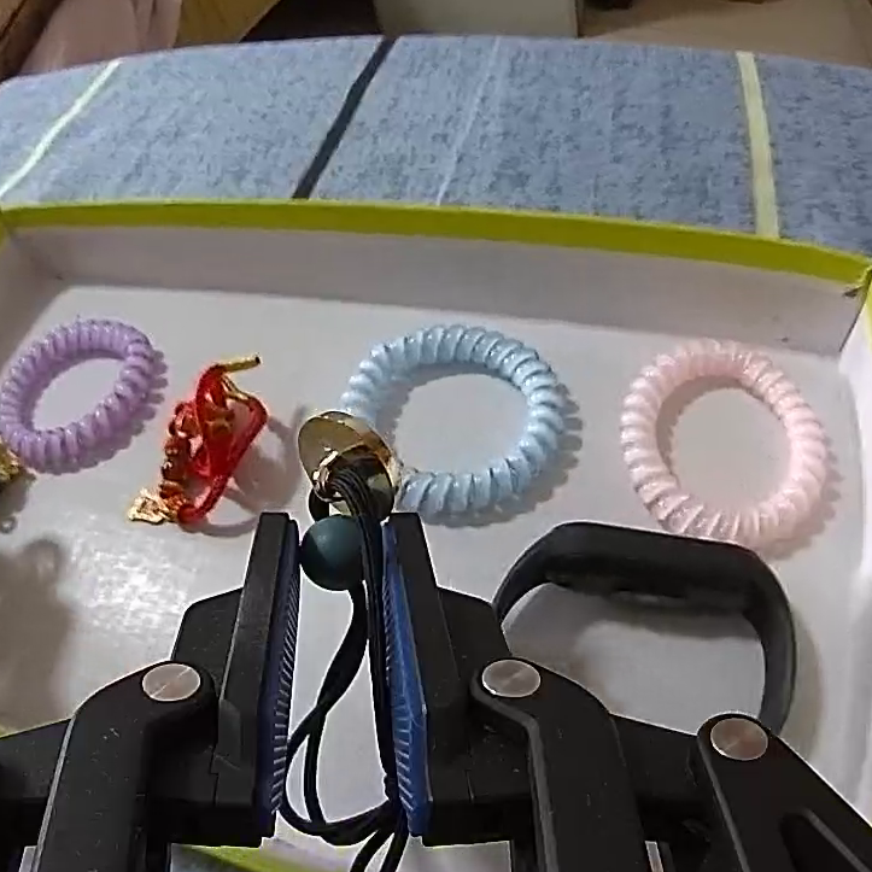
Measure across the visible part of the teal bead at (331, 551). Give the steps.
Actual size ≈ 1.2 cm
Edges: (331, 514), (331, 590)
Apparent size = 590 − 514 = 76 px
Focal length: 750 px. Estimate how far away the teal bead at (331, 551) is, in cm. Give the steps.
Distance from the camera = focal length × actual size ÷ apparent size = 750 × 1.2 ÷ 76 = 11.8 cm
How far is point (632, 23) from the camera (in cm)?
120.9
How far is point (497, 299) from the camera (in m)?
0.19
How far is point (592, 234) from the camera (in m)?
0.17
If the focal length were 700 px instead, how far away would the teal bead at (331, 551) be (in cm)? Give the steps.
Distance from the camera = focal length × actual size ÷ apparent size = 700 × 1.2 ÷ 76 = 11.1 cm
